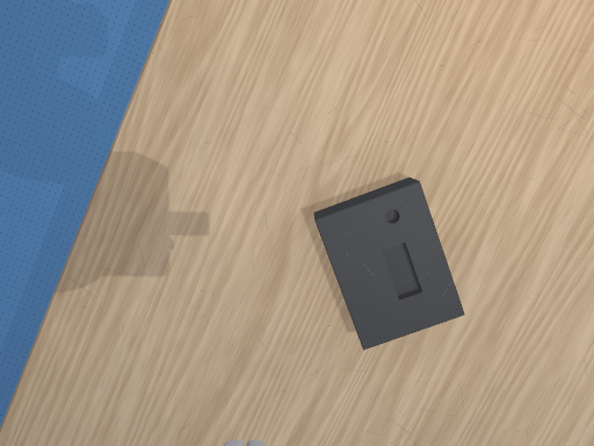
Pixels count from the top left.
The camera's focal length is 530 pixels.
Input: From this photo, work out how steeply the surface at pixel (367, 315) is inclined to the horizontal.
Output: 0 deg.
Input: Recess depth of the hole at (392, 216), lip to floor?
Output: 0.6 cm.
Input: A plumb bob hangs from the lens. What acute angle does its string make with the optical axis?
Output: 9 deg.
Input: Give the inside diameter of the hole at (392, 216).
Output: 0.8 cm.
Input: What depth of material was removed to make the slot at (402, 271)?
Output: 0.6 cm.
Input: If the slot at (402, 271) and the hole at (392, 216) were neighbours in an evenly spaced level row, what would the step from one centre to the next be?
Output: 3.0 cm.
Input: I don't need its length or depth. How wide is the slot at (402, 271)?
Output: 1.3 cm.
